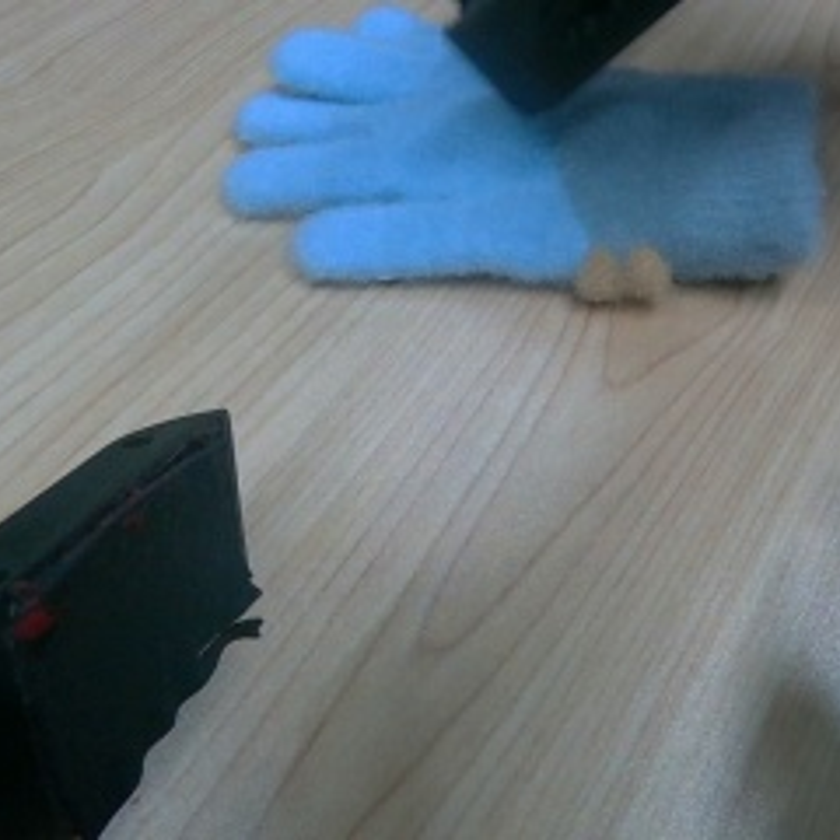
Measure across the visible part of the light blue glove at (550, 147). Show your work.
Physical span: about 13.0 cm
Opposite edges: (247, 143), (817, 151)
Apparent span = sqrt((817 - 247)^2 + (151 - 143)^2) = 570 px
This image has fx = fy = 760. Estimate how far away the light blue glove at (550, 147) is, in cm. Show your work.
Depth = focal length * physical span / apparent span = 760 * 13.0 / 570 = 17.3 cm
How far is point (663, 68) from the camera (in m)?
0.205
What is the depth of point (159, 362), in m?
0.143
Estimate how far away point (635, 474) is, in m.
0.130
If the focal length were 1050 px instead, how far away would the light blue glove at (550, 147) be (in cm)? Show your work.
Depth = focal length * physical span / apparent span = 1050 * 13.0 / 570 = 23.9 cm
